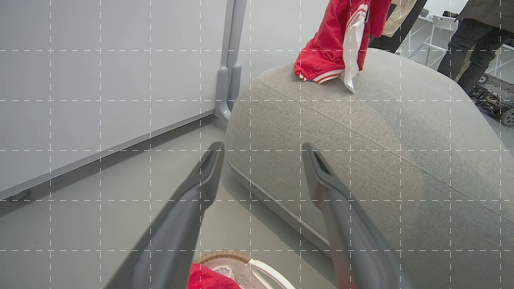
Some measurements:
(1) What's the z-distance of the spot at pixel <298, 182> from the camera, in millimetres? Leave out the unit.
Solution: 364
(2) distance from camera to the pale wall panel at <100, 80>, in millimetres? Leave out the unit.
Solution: 392
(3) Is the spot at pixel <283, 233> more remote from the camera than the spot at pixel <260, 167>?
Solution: yes
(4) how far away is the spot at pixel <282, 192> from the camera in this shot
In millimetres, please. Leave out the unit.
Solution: 402
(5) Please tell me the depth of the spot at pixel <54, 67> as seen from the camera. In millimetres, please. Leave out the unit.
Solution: 321
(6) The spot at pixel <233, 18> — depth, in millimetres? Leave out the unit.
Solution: 588
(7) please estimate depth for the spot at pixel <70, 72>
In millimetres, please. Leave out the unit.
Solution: 344
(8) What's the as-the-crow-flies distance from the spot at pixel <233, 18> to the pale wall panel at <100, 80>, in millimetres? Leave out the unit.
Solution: 404
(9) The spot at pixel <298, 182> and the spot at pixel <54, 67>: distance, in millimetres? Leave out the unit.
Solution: 484
